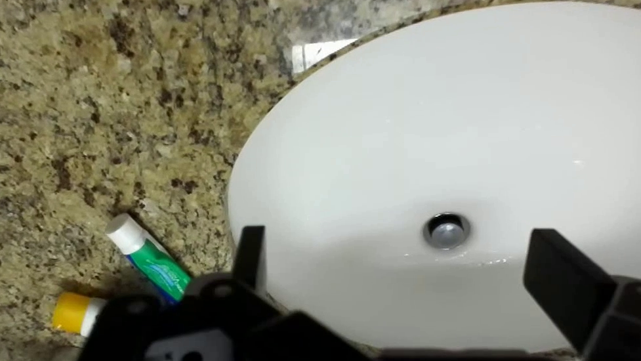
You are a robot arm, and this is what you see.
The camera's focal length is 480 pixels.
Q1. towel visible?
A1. nope

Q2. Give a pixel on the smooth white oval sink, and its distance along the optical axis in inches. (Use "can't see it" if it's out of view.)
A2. column 481, row 113, 12.9 inches

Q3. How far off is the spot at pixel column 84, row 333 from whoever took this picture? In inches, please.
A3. Its depth is about 17.2 inches.

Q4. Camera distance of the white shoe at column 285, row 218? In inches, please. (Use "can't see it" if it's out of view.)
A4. can't see it

